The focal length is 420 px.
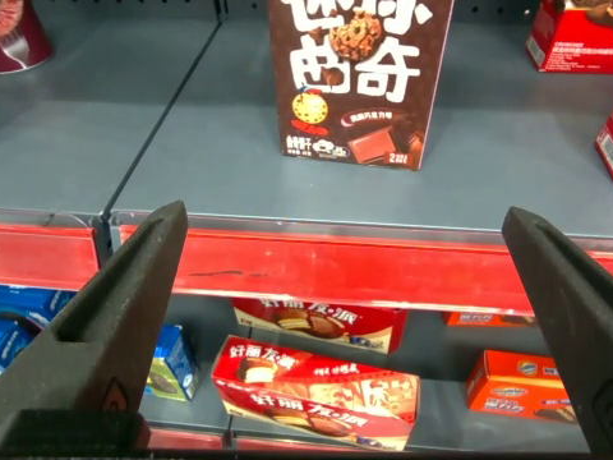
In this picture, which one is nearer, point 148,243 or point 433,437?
point 148,243

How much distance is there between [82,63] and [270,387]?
379mm

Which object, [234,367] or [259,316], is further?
[259,316]

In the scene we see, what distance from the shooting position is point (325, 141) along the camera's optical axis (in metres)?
0.264

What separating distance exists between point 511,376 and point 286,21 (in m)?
0.454

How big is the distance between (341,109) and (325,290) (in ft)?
0.351

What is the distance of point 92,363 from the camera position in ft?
0.232

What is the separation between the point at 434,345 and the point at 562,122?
0.394 metres

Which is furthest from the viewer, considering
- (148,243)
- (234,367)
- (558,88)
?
(234,367)

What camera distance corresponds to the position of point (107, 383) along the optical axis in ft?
0.243

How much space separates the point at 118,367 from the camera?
0.256 ft

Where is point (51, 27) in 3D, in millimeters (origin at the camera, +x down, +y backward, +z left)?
(-216, -447, 271)

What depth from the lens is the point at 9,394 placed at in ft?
0.214

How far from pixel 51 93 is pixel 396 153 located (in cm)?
29.3

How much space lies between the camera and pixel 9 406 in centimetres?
6.3

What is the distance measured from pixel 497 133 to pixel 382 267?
13.7 centimetres

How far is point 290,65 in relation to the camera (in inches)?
9.38

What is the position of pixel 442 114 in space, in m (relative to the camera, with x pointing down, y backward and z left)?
(-0.085, -0.303, -0.100)

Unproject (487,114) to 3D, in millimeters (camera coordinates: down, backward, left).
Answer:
(-85, -301, -132)

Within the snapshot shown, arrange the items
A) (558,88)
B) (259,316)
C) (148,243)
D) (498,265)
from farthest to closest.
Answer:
(259,316), (558,88), (498,265), (148,243)

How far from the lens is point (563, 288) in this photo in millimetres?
91

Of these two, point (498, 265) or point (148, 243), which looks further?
point (498, 265)

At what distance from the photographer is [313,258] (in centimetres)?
23.2
